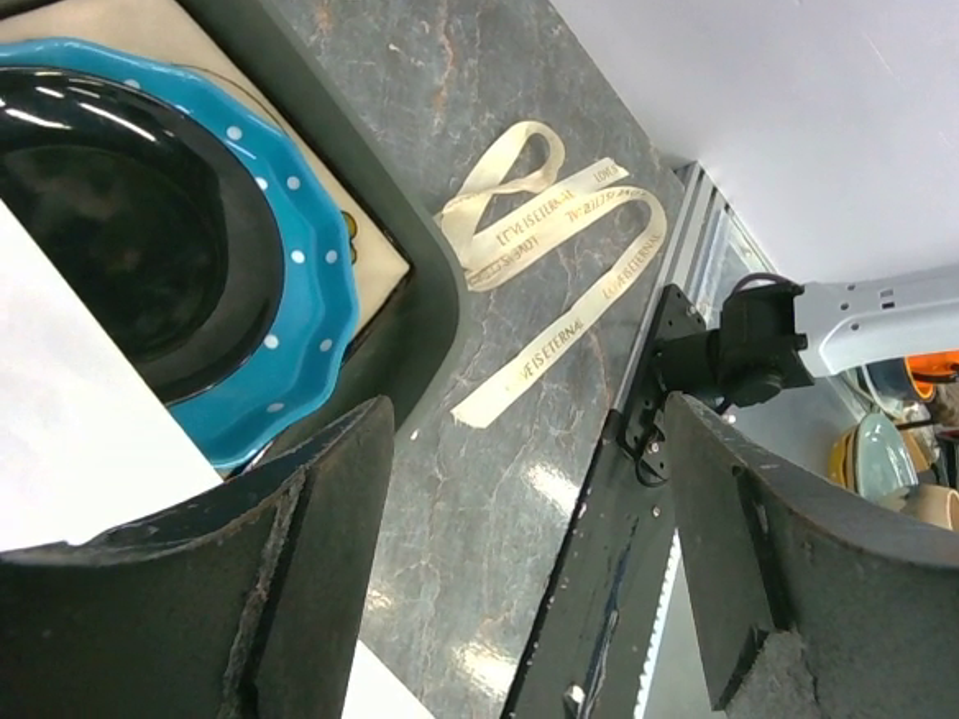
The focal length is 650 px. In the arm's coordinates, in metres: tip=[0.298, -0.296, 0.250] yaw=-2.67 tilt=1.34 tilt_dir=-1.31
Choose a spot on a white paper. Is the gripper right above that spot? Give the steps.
White paper: pixel (96, 457)
Spot straight below the gripper: (204, 502)
Gap right in the picture ≈ -0.060 m
Gap up in the picture ≈ 0.004 m
Picture right, in the arm's axes = (cos(yaw), sin(yaw)) = (cos(-2.67), sin(-2.67)) = (-0.891, -0.454)
Picture up, in the arm's axes = (-sin(yaw), cos(yaw)) = (0.454, -0.891)
Move = gap right * picture right + gap up * picture up = -0.060 * (-0.891, -0.454) + 0.004 * (0.454, -0.891) = (0.055, 0.024) m
Target = tip + move = (0.298, -0.296) + (0.055, 0.024) = (0.353, -0.272) m
Length of the move = sqrt(0.055^2 + 0.024^2) = 0.060 m
Lined up (within 0.02 m)? 0.060 >= 0.02, so no
